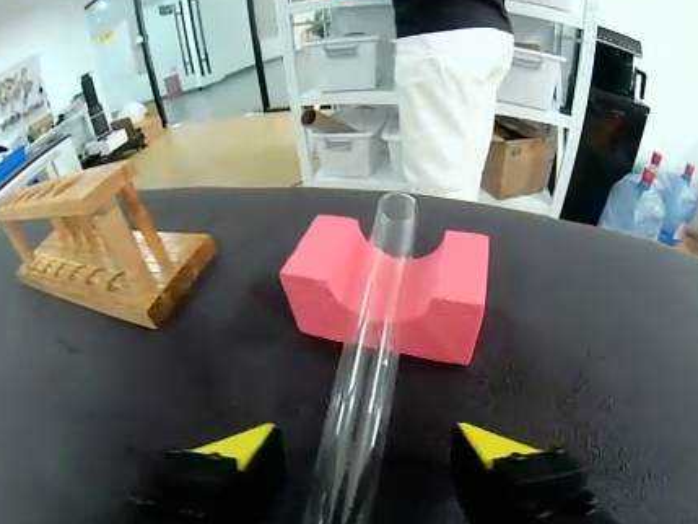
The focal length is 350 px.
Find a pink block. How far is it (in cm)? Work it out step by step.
Location: (446, 310)
Opposite edges: (280, 275), (485, 301)
Size in the image = √((485 − 280)² + (301 − 275)²) = 207 px
Actual size ≈ 7.9 cm
Distance = focal length × actual size ÷ size in the image = 350 × 7.9 ÷ 207 = 13.4 cm
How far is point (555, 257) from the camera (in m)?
0.191
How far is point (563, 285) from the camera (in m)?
0.174
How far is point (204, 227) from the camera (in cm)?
22.6
